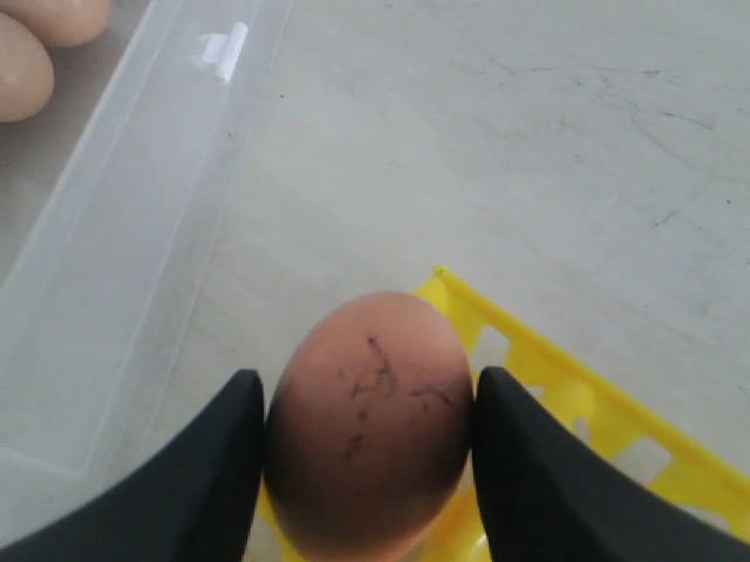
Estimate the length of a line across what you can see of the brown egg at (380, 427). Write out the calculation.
True size ≈ 3.9 cm
Edge pixels: (267, 422), (469, 432)
Apparent size = sqrt((469 - 267)^2 + (432 - 422)^2) = 202 px
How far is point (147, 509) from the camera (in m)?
0.072
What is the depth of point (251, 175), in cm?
23.1
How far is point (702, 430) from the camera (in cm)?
17.1
